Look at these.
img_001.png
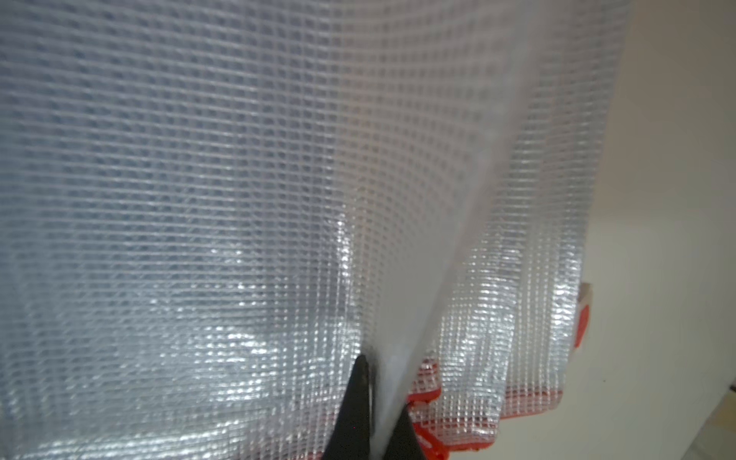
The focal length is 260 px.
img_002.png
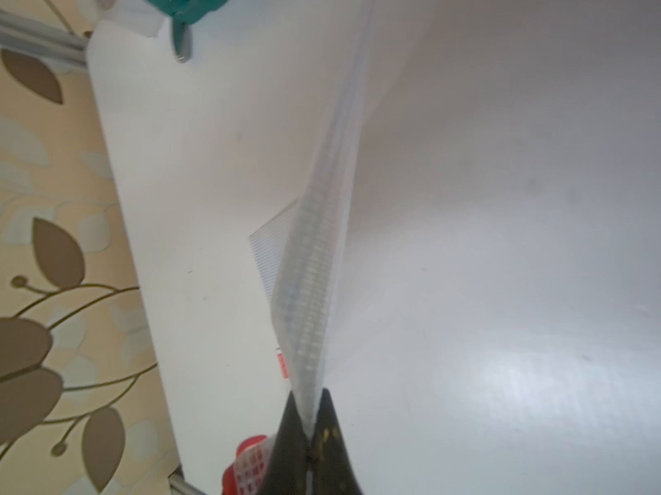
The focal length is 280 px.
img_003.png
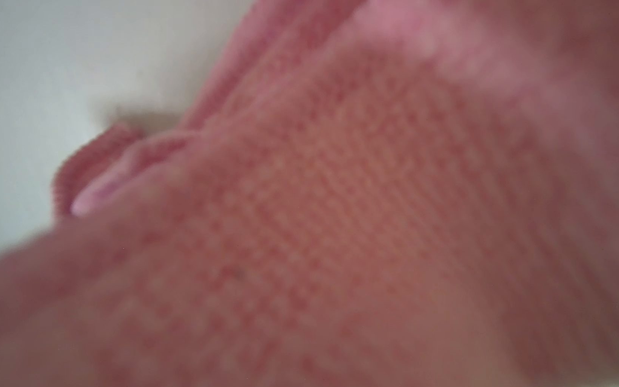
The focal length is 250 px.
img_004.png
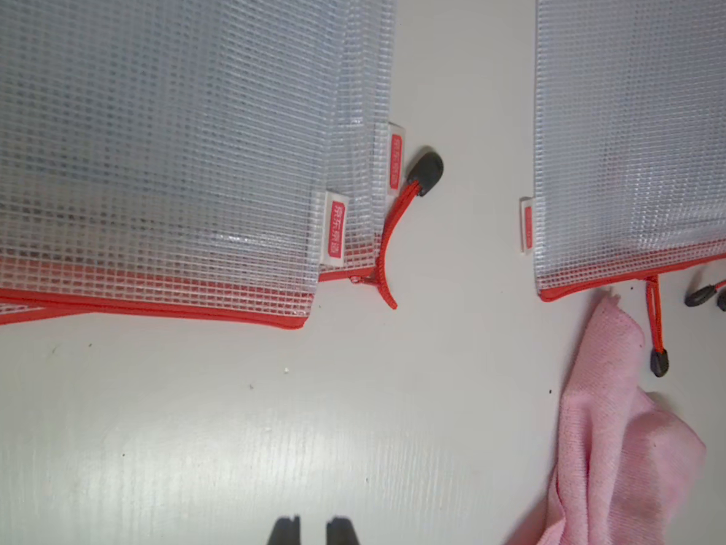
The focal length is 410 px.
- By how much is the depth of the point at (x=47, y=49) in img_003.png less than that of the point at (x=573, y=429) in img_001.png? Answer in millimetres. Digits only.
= 81
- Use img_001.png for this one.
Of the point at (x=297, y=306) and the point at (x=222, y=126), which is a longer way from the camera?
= point at (x=297, y=306)
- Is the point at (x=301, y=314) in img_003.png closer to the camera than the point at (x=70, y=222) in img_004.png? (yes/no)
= yes
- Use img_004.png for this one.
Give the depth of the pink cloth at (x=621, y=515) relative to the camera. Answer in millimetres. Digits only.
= 302
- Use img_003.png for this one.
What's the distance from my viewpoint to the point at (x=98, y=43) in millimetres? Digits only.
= 67
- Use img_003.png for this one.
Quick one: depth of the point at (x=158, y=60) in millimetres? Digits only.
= 68
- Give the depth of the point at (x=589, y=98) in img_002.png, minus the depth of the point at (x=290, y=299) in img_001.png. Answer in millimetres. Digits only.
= 55
